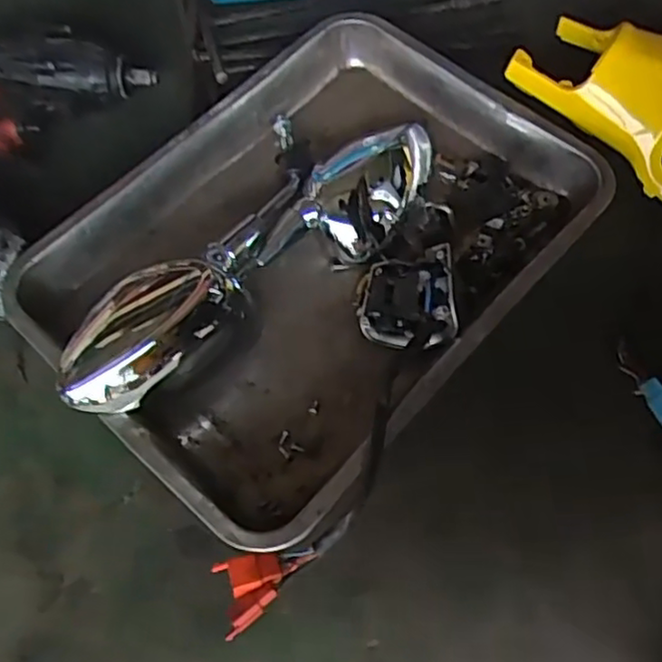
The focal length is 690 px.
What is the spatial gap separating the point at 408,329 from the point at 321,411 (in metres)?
0.086

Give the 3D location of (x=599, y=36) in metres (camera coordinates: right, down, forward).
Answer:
(0.223, -0.244, 0.566)

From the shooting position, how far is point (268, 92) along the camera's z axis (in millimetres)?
585

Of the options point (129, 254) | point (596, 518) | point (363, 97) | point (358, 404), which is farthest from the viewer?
point (363, 97)

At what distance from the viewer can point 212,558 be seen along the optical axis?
1.491 feet

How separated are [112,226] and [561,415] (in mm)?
363

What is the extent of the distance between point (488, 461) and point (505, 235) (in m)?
0.181

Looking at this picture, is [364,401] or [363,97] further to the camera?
[363,97]

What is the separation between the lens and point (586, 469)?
454mm

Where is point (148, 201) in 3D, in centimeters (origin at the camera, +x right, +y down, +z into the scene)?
(-14.4, -10.2, 54.5)

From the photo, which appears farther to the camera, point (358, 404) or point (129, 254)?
point (129, 254)

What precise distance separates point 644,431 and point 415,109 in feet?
1.073

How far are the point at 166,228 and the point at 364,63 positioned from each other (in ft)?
0.773

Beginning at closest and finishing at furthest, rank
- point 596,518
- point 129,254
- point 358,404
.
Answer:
1. point 596,518
2. point 358,404
3. point 129,254

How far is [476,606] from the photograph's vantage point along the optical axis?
43.4cm

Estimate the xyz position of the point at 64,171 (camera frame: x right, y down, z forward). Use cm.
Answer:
(-23.0, -13.8, 60.1)

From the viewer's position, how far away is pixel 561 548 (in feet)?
1.448

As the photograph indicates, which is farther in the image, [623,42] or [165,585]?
[623,42]

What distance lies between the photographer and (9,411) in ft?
1.686

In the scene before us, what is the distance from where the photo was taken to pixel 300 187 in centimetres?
56.5

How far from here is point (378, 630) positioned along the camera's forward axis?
16.91 inches

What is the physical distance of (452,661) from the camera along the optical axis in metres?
0.421

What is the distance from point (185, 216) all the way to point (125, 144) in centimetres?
11.2
